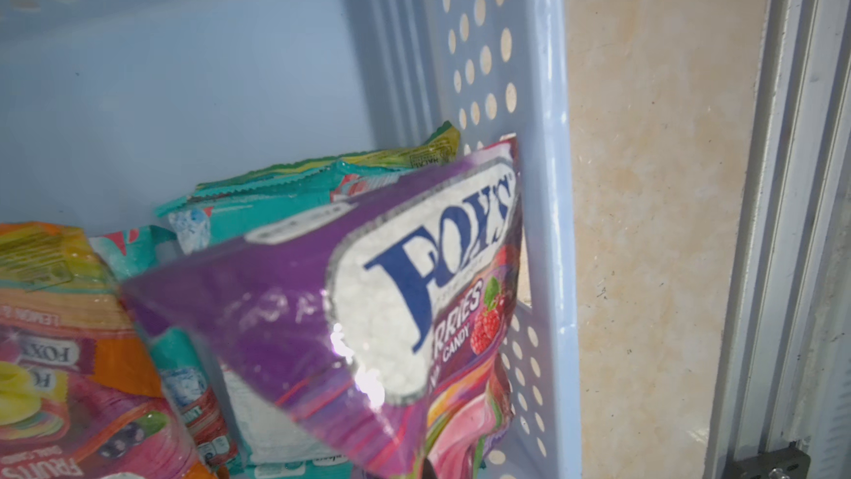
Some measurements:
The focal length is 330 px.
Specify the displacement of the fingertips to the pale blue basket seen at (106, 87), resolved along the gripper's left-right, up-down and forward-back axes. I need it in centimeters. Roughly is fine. left 13 centimetres, up 9 centimetres and forward 11 centimetres
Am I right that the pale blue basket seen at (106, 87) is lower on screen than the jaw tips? no
